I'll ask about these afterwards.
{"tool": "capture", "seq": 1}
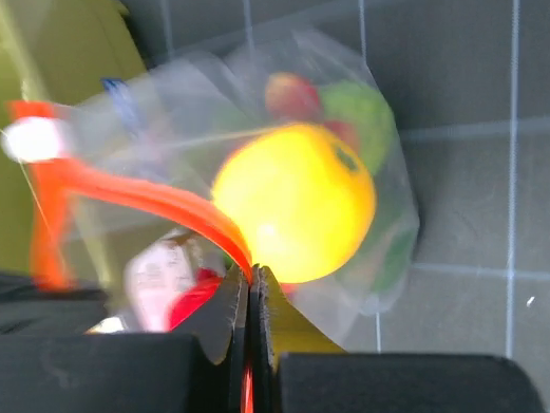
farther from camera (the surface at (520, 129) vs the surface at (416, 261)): the surface at (416, 261)
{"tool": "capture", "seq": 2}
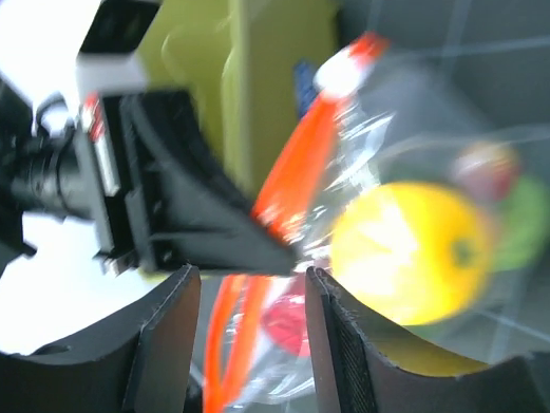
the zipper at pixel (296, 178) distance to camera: 19.9 cm
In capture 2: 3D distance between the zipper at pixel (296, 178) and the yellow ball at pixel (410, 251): 6.4 cm
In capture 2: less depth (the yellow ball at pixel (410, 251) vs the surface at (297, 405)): the yellow ball at pixel (410, 251)
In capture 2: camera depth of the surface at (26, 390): 4.2 cm
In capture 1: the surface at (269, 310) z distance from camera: 9.8 cm
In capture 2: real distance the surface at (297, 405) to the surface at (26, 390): 51.7 cm
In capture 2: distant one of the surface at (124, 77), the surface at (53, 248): the surface at (53, 248)
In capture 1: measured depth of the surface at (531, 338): 31.2 cm
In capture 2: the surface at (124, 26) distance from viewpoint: 21.1 cm
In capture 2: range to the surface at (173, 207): 22.1 cm
